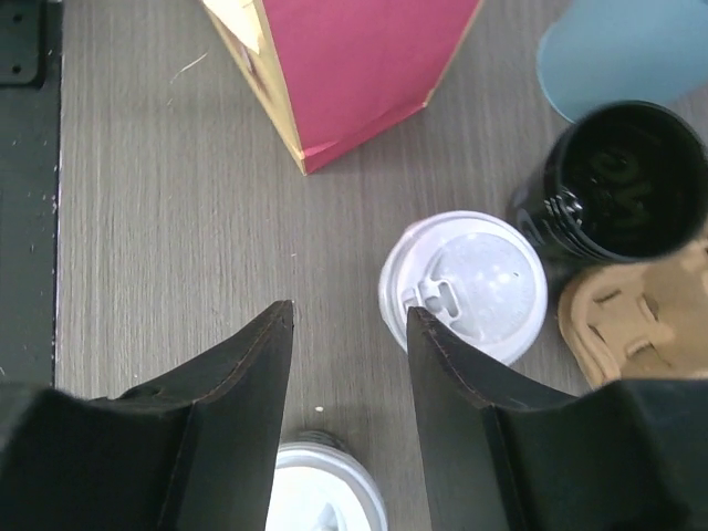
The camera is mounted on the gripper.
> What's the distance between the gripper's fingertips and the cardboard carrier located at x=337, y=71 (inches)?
4.8 inches
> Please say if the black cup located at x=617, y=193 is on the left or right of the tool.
right
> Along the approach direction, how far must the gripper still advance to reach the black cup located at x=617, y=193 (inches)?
5.6 inches
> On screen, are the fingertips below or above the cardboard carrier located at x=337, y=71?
below
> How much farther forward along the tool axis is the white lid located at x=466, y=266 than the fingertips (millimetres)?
64 millimetres
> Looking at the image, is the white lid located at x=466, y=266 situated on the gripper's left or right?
right
